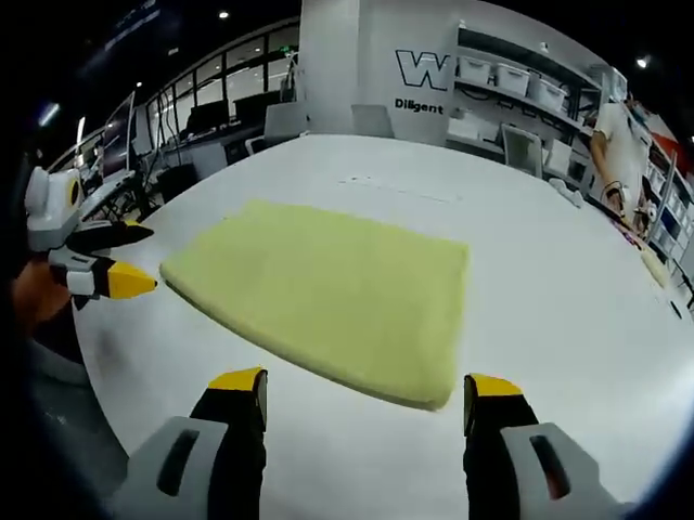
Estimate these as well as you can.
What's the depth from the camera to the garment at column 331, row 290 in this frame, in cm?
22.6 cm
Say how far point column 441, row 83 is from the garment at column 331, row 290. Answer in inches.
102.8 in
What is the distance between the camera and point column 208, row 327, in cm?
18.6 cm
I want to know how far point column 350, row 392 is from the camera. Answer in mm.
154 mm
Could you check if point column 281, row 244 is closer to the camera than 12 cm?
No
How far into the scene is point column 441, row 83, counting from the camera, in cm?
167.8 cm
